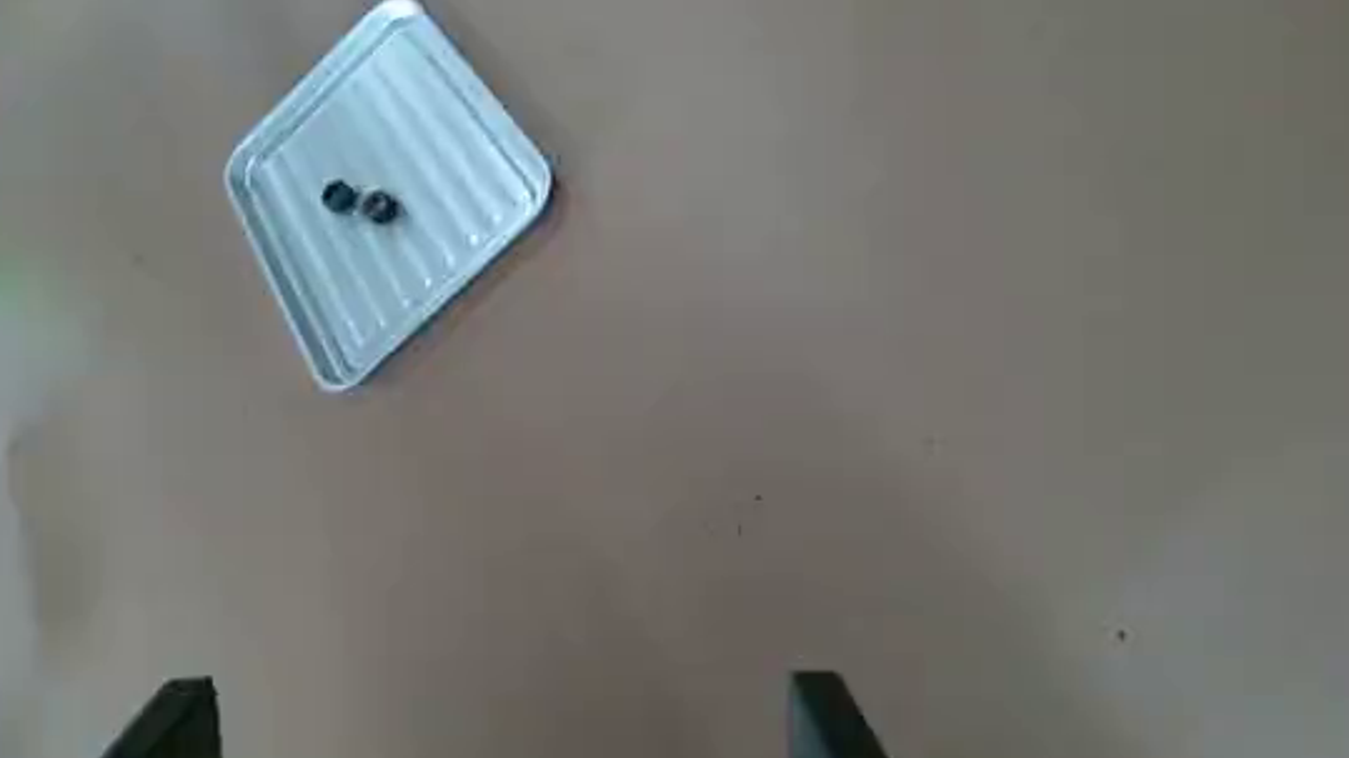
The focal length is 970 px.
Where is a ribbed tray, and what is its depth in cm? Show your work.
Pixel: (394, 111)
Opposite edges: (270, 285), (483, 88)
Apparent size = √((483 - 270)² + (285 - 88)²) = 290 px
Physical size ≈ 19.9 cm
Distance = focal length × physical size / apparent size = 970 × 19.9 / 290 = 66.6 cm
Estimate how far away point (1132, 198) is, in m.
0.419
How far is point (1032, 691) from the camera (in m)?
0.376
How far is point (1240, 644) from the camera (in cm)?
34.8
